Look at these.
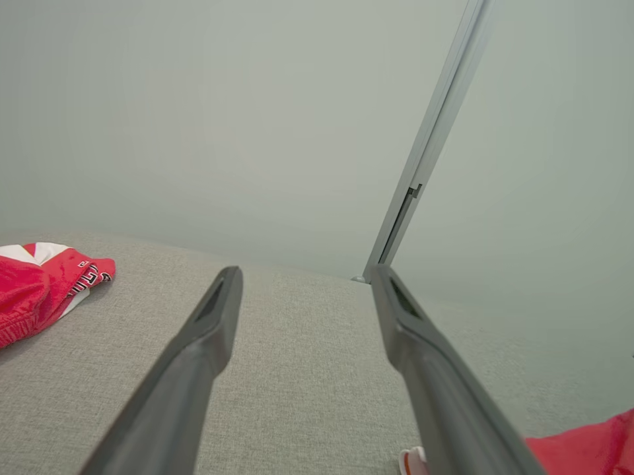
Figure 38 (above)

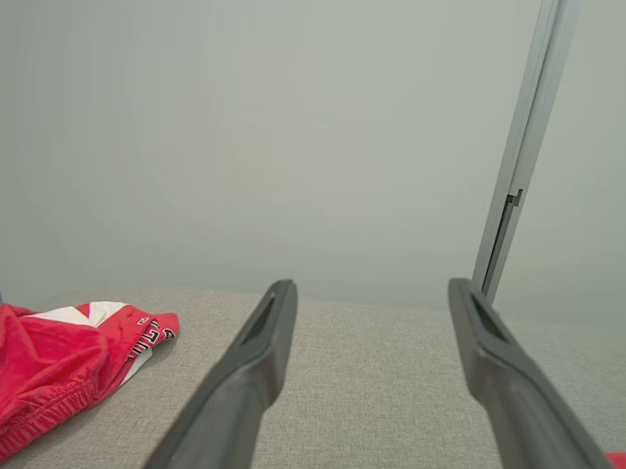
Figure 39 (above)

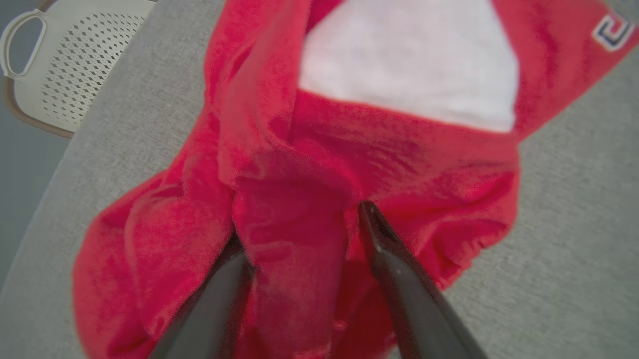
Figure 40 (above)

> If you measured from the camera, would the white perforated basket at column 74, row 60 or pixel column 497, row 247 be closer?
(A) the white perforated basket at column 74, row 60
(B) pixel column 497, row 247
B
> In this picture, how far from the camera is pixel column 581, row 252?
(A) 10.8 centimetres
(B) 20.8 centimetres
A
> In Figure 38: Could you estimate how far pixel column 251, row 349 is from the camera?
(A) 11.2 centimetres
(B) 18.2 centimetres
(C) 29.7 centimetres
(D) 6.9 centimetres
C
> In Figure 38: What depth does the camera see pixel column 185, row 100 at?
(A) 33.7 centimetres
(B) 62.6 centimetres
B
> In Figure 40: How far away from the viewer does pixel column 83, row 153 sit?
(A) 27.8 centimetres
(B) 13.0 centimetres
B
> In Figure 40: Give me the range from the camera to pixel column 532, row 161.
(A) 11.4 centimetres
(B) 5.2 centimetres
A
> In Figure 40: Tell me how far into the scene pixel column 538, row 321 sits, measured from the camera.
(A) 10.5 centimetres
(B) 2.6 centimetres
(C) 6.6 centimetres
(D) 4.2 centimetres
A
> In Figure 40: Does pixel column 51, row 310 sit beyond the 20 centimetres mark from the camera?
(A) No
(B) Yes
A
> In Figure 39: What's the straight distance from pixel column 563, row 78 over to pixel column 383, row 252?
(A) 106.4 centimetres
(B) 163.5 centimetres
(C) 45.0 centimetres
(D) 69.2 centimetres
C
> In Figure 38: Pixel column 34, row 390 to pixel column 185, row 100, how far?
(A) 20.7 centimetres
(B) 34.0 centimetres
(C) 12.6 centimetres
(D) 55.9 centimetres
D
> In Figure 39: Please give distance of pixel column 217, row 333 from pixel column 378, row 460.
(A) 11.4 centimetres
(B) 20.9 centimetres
B
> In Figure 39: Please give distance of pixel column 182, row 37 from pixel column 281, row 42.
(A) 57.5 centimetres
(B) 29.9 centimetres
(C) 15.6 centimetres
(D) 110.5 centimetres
C
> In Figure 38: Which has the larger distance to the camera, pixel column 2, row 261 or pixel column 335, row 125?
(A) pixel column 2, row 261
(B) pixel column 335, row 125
B
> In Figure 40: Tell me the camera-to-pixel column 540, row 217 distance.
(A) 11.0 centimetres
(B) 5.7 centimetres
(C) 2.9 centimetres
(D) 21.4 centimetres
A
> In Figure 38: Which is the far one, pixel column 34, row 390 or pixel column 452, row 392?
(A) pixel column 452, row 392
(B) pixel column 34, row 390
B
